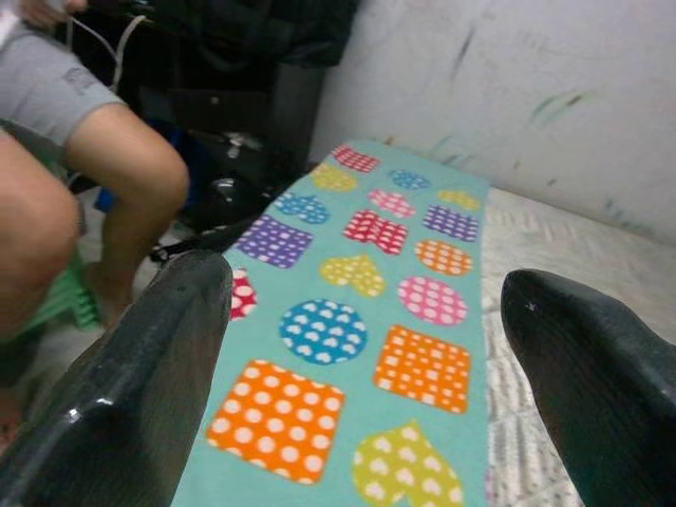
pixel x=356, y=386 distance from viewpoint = 58.3 centimeters.
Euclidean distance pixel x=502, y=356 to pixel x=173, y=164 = 64.6 centimeters.
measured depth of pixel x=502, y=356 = 70.1 centimeters.
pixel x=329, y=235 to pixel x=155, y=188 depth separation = 14.7 centimeters.
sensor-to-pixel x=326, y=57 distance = 107.4 centimeters.
